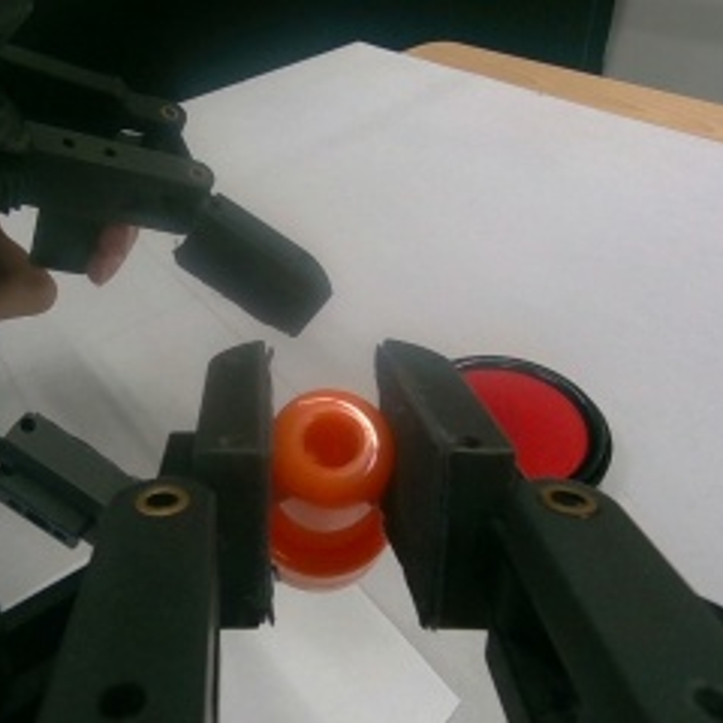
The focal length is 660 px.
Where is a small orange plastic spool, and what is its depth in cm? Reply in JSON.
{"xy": [332, 438], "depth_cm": 9.1}
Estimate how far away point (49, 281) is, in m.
0.209
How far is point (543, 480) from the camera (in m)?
0.073
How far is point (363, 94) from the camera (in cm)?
48.3
